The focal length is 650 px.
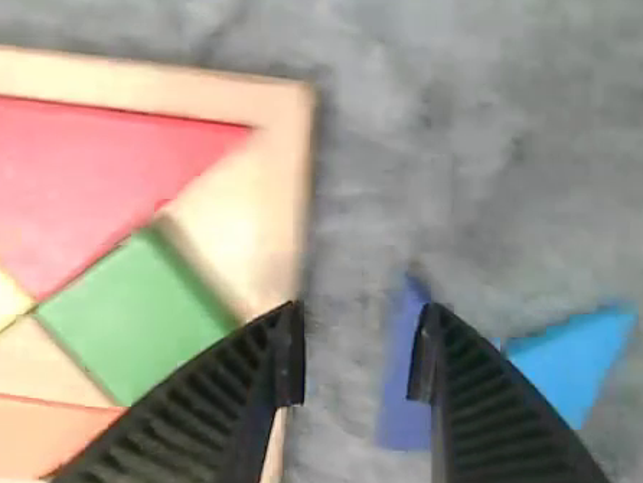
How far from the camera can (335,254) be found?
0.547 feet

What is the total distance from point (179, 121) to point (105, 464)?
81mm

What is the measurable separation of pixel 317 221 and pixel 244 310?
30mm

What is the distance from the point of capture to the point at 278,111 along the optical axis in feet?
0.47

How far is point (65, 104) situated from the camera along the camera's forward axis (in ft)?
0.48

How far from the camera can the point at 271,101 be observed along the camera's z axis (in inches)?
5.67

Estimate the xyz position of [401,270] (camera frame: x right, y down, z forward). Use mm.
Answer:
(20, 7, 167)

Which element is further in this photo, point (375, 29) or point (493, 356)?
point (375, 29)

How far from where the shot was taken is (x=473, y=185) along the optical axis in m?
0.16

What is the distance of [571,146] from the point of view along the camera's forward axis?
15.5 centimetres

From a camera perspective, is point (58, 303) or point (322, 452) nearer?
point (58, 303)

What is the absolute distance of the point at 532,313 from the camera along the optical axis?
0.560 feet

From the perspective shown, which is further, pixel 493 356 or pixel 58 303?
pixel 58 303

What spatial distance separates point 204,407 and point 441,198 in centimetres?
8.6

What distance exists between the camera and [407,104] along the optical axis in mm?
153

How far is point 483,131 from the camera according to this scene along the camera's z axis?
0.506 feet

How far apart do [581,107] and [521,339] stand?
0.06 meters

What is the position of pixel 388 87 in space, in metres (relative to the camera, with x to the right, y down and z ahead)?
(0.016, -0.036, 0.151)

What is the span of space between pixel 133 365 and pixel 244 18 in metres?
0.09

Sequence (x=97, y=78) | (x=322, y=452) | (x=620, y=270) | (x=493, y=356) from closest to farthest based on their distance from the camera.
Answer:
(x=493, y=356) → (x=97, y=78) → (x=620, y=270) → (x=322, y=452)

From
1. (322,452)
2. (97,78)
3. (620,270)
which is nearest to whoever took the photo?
(97,78)

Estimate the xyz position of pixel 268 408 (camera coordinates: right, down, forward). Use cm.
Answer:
(-0.9, 2.8, 11.1)

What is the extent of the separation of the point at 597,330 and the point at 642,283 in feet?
0.06
